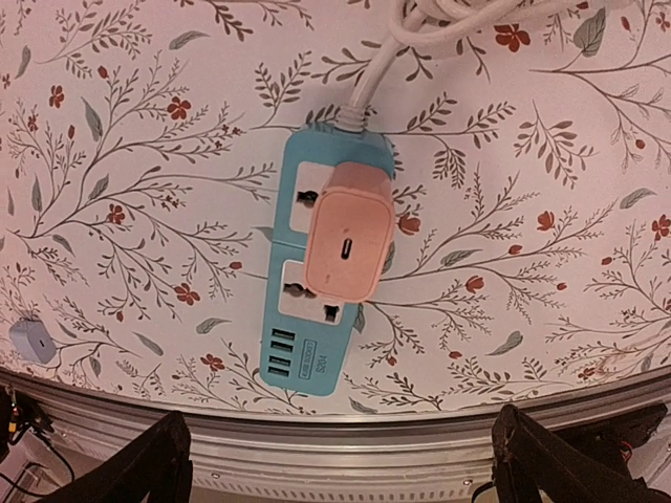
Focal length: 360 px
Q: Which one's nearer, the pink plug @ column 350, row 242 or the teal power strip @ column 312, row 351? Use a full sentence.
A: Between the pink plug @ column 350, row 242 and the teal power strip @ column 312, row 351, the one closer to the camera is the pink plug.
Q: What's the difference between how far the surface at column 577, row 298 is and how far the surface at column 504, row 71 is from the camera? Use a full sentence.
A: The camera's distance to the surface at column 577, row 298 is greater than its distance to the surface at column 504, row 71 by 2.0 inches.
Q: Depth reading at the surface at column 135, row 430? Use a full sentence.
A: The distance from the camera to the surface at column 135, row 430 is 13.0 inches.
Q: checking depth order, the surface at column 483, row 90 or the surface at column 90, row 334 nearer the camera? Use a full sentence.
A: Comparing the surface at column 483, row 90 and the surface at column 90, row 334, the smaller distance from the camera belongs to the surface at column 483, row 90.
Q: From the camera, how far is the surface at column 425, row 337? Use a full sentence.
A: The camera is separated from the surface at column 425, row 337 by 8.8 inches.
